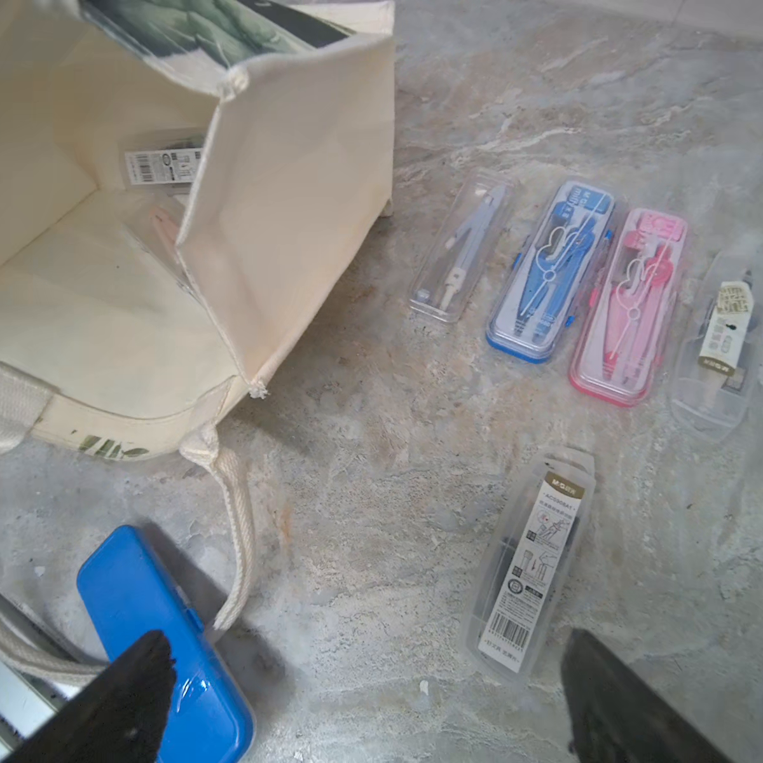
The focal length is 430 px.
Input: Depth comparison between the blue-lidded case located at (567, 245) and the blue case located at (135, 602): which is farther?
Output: the blue-lidded case
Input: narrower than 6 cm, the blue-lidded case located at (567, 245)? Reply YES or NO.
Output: YES
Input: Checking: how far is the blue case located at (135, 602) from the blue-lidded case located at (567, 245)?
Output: 38.2 cm
